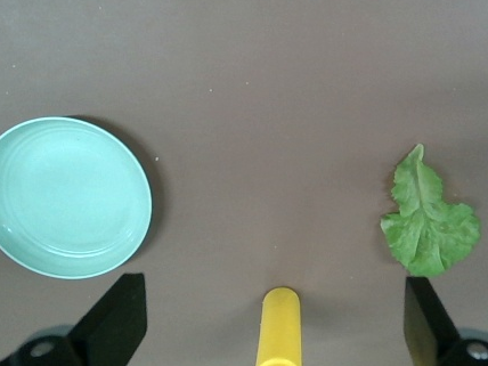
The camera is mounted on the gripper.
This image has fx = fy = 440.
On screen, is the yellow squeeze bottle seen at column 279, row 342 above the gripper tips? no
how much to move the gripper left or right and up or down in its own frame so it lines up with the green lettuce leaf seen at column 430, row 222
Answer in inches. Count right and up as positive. 7, -4
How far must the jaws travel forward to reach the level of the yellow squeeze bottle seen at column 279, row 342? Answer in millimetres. 278
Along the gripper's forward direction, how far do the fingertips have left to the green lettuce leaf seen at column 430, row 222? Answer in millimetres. 372
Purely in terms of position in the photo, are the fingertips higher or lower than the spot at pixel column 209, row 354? higher
